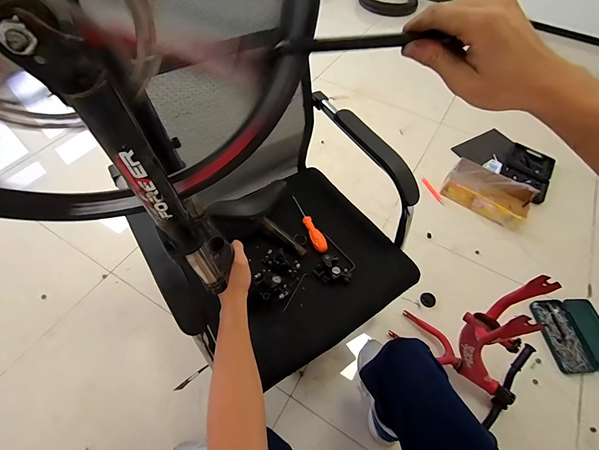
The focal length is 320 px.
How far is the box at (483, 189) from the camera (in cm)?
146.5
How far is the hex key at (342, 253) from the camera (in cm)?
77.3
